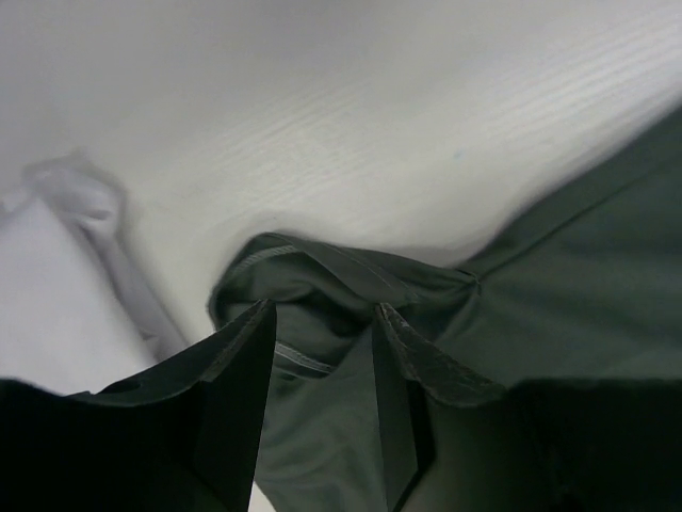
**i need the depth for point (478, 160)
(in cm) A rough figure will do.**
21 centimetres

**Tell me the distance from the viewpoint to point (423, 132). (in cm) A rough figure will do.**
21 centimetres

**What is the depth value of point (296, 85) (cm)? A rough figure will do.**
22 centimetres

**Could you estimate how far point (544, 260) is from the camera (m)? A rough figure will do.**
0.22 metres

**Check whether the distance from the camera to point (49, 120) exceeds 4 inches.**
yes

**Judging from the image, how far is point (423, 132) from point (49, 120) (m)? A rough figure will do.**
0.21 metres

